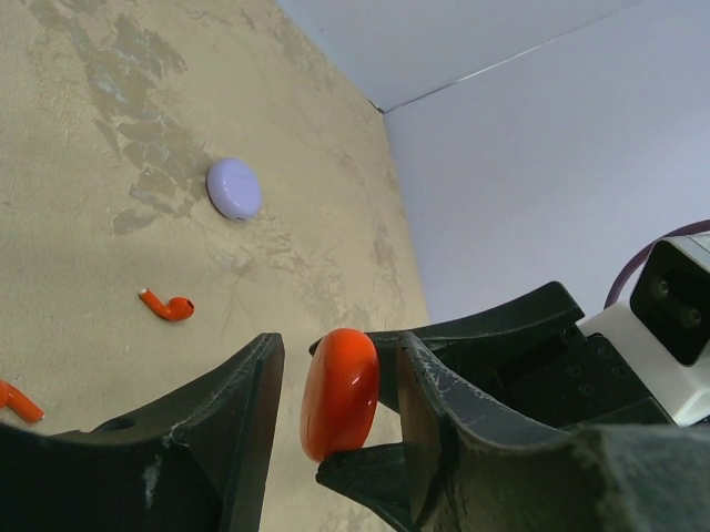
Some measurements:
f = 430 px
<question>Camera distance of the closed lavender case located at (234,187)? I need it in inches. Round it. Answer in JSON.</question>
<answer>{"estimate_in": 13}</answer>
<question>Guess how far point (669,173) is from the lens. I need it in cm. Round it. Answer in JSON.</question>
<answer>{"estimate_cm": 65}</answer>
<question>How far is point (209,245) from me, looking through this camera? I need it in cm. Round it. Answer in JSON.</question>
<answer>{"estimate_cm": 31}</answer>
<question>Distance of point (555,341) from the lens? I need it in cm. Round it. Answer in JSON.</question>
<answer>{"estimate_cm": 20}</answer>
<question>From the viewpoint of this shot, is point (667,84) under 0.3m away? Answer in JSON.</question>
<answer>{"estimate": false}</answer>
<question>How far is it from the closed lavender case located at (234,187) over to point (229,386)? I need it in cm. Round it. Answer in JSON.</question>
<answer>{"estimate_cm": 26}</answer>
